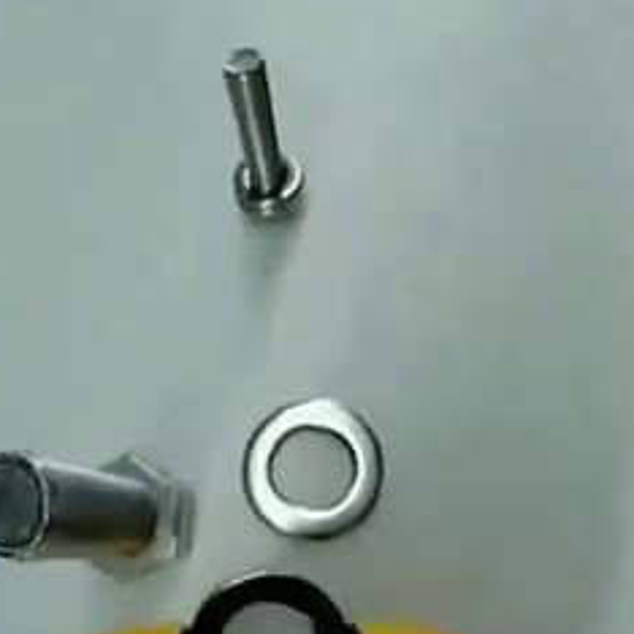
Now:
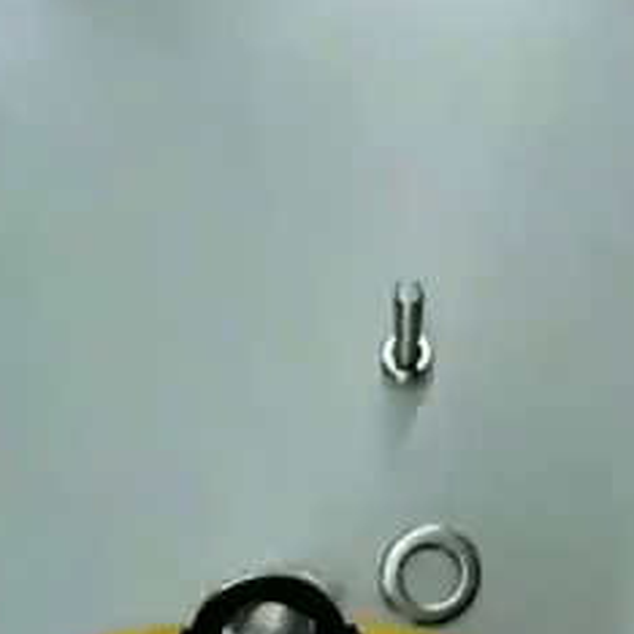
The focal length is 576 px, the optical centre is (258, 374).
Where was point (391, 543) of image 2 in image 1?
[258, 428]
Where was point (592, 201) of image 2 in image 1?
[513, 34]
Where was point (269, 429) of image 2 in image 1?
[102, 291]
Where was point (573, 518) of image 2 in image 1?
[512, 392]
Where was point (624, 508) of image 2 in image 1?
[582, 379]
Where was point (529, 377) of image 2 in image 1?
[441, 214]
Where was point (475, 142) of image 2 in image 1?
out of view
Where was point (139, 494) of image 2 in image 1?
out of view
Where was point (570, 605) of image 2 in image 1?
[517, 512]
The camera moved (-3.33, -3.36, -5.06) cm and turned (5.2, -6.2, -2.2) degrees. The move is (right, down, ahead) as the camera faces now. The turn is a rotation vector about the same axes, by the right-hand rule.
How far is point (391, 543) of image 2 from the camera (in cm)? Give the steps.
Same point in image 1: (258, 428)
Lens distortion: too large to triangulate
Depth: about 20.4 cm
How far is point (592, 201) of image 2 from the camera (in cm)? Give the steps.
Same point in image 1: (513, 34)
Lens distortion: too large to triangulate
Depth: about 24.0 cm
